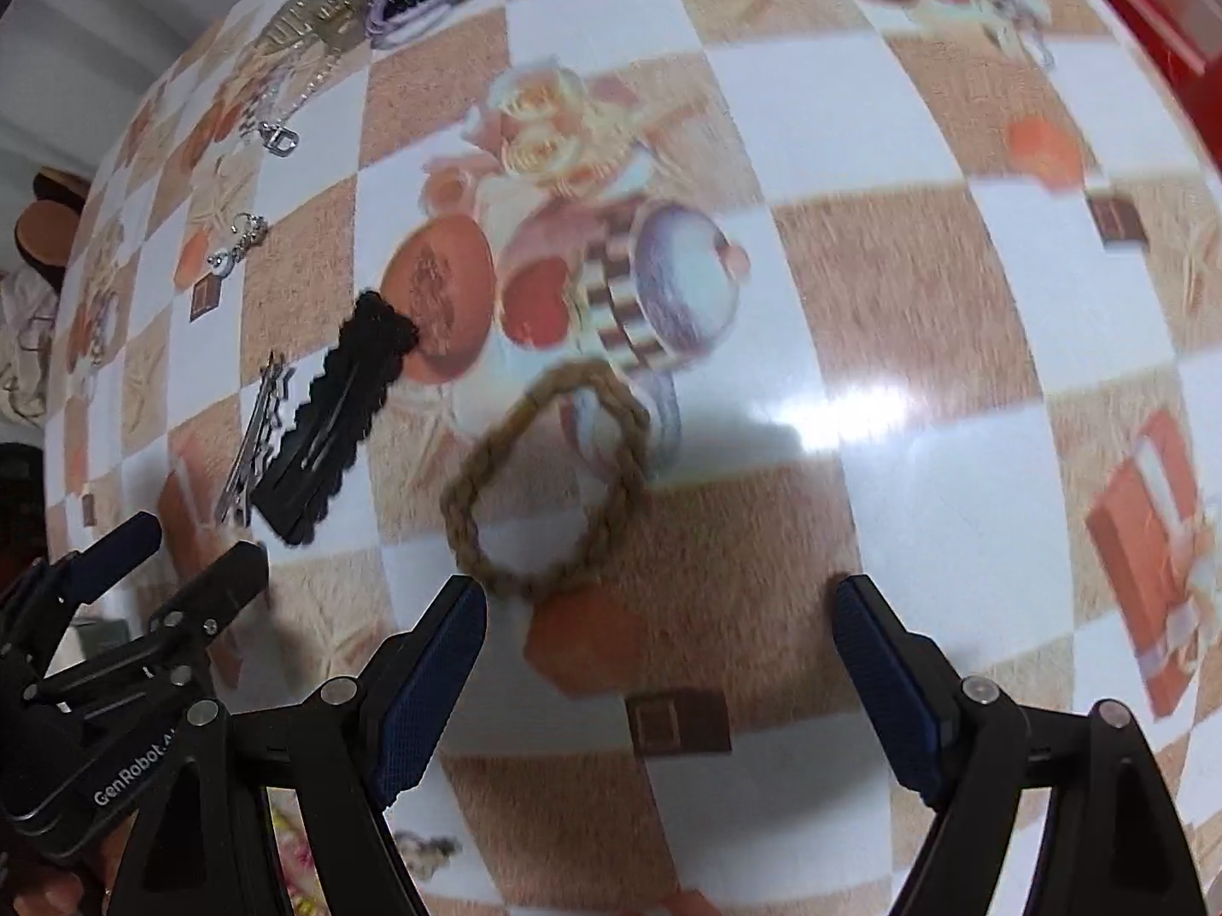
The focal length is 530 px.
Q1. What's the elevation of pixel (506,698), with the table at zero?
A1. 0.000 metres.

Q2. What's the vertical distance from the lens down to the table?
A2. 0.126 metres.

